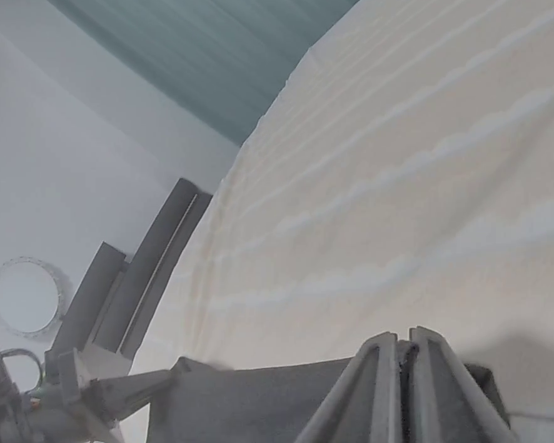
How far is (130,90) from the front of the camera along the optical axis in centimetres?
224.4

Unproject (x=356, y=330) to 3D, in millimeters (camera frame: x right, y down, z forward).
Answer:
(40, 59, 170)

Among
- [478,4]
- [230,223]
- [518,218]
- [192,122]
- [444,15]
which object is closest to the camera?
[518,218]

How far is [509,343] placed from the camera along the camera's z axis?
3.63 inches

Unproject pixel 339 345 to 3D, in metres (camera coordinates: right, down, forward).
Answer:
(0.032, 0.069, 0.177)

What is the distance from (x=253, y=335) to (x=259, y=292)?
0.046 meters

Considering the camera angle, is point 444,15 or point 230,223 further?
point 230,223

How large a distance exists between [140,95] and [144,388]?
7.872 feet

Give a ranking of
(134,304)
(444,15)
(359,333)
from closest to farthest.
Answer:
(359,333), (444,15), (134,304)

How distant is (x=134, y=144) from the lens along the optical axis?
2221 mm

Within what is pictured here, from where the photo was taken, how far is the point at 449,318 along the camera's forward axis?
0.393 ft

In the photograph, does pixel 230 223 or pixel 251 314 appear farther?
pixel 230 223

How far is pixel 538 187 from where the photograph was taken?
0.339ft

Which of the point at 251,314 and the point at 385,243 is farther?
the point at 251,314

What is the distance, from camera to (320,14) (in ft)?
4.633

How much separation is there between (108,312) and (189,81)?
60.17 inches

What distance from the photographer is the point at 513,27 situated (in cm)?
16.0

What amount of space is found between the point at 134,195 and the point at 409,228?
2.478 m

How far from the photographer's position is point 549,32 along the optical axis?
12.6 cm

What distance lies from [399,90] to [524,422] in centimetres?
27.9

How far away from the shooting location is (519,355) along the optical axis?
0.285 feet

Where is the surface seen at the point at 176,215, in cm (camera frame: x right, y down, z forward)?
(-68.2, -2.7, 227.5)

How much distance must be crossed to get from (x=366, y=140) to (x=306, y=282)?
136mm
